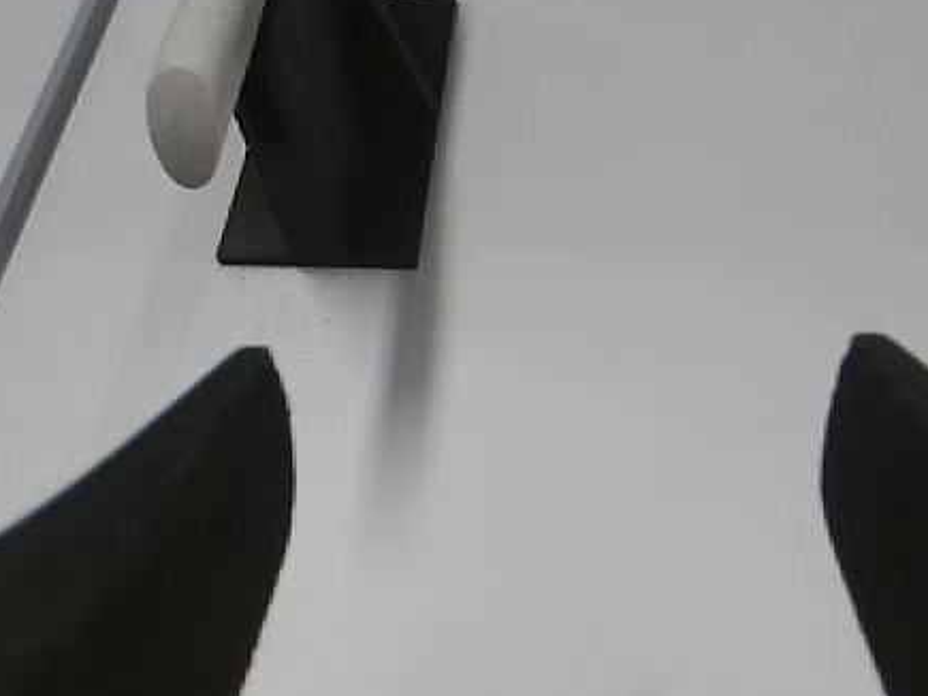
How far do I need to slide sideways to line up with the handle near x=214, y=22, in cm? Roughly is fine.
left: 9 cm
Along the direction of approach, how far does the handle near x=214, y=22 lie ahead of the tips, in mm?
roughly 184 mm
